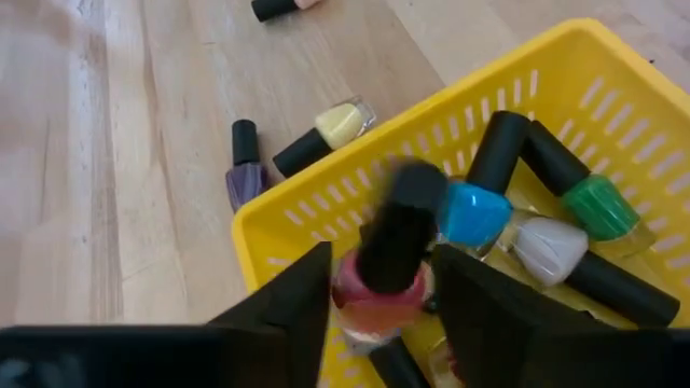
If a depth image from this camera shows near things brighter, would the purple bottle located at (247, 170) appear darker than the red bottle located at (376, 300)?
=> yes
In a horizontally flipped copy of this photo, is the purple bottle located at (247, 170) to the right or left of the red bottle located at (376, 300)?
=> right
At a constant speed, which of the red bottle located at (376, 300) or the purple bottle located at (247, 170) would the camera reach sooner if heading straight for it?
=> the red bottle
If this photo were flipped left to right, would the red bottle located at (376, 300) appear to the left or right of the purple bottle located at (247, 170)?
=> left
Sweeping your gaze up the frame from its lower edge, which would you notice first, the yellow bottle located at (328, 132) or the red bottle located at (376, 300)?
=> the red bottle
